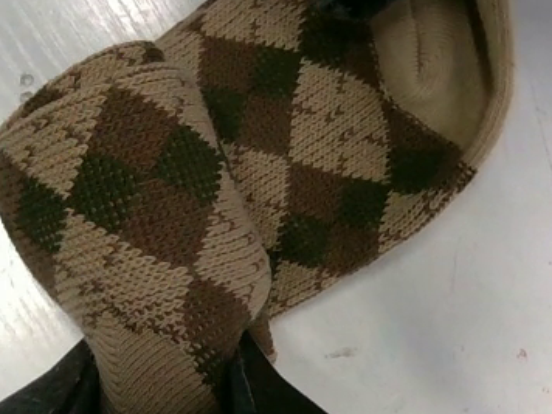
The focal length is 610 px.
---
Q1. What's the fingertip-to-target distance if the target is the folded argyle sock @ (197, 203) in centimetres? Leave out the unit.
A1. 4.8

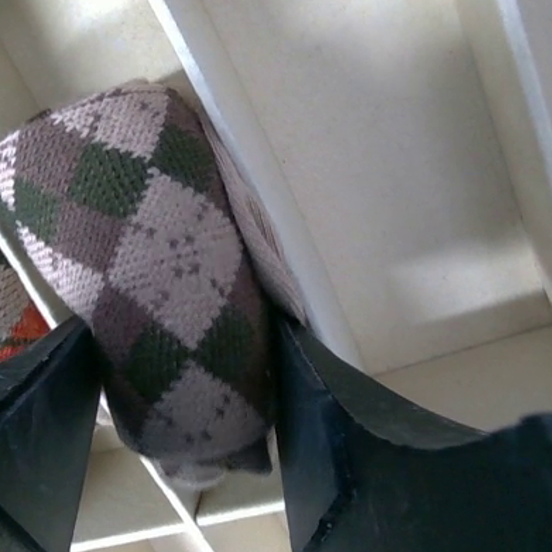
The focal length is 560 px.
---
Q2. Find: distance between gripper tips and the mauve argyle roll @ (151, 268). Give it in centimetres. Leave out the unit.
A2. 3.6

